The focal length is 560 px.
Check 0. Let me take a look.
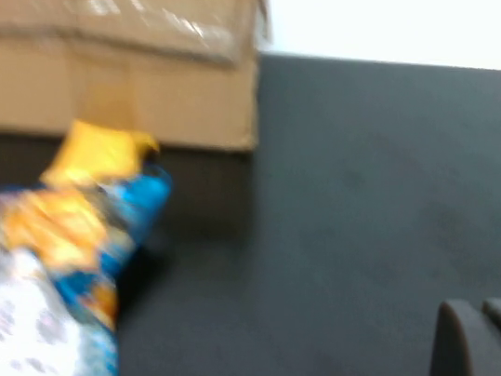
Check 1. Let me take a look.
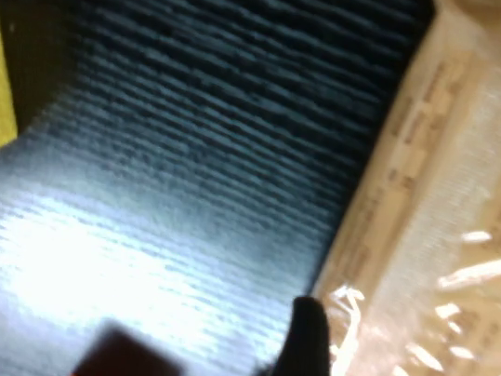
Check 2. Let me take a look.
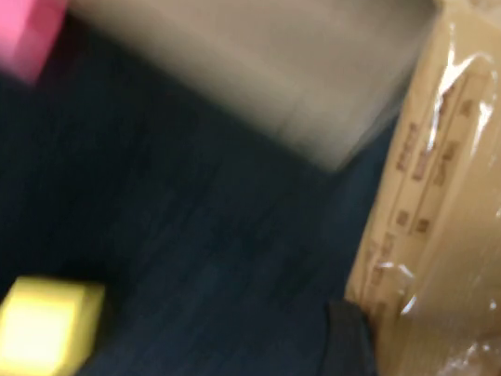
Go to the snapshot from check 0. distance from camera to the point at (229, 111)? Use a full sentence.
The point at (229, 111) appears at a camera distance of 456 mm.

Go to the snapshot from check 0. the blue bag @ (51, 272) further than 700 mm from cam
no

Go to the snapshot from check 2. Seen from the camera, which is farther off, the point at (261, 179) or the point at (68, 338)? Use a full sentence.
Between the point at (261, 179) and the point at (68, 338), the object deeper in the scene is the point at (261, 179).

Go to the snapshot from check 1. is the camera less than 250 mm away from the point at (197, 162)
yes

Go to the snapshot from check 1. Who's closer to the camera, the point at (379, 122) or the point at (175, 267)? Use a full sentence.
Looking at the point at (379, 122) and the point at (175, 267), the camera sits closer to the point at (379, 122).

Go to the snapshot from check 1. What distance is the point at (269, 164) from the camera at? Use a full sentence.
Judging by eye, the point at (269, 164) is 137 mm from the camera.

